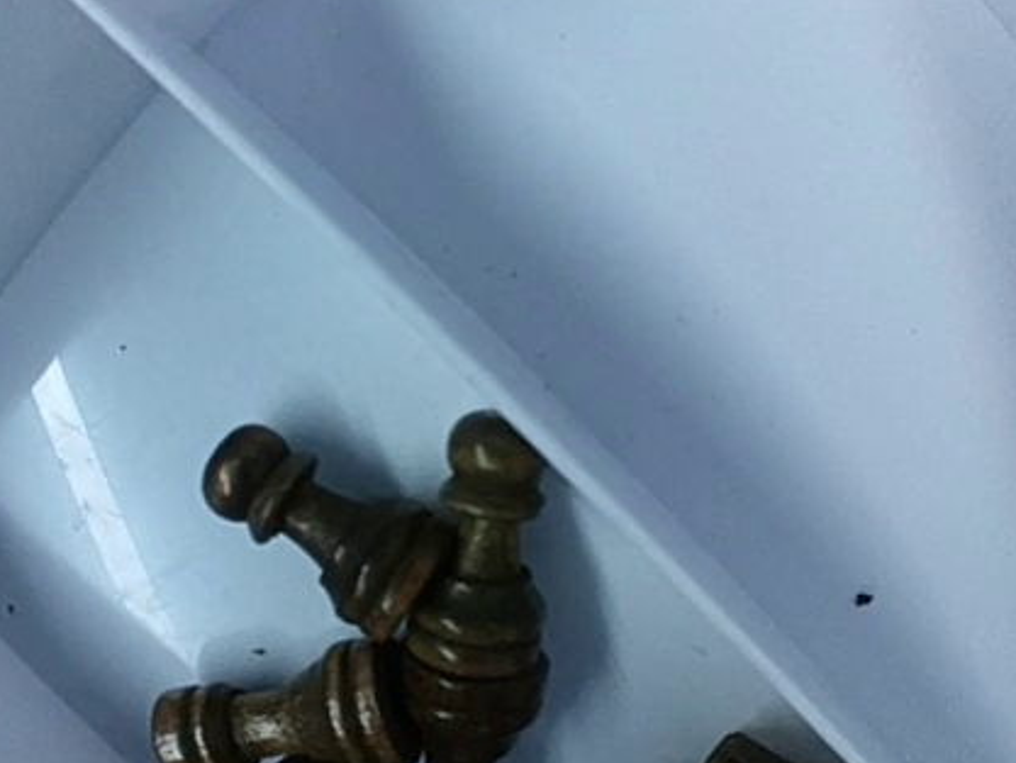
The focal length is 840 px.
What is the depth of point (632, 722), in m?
0.10
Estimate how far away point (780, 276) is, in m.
0.09
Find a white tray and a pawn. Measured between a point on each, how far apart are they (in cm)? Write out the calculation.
White tray: at (814, 184), depth ≈ 8.8 cm
Pawn: at (383, 549), depth ≈ 8.7 cm
Gap across the image ≈ 6.4 cm
Depth gap = 8.8 - 8.7 = 0.1 cm
Total distance = √(gap across the image² + depth gap²) = √(6.4² + 0.1²) = 6.4 cm
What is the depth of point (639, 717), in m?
0.10
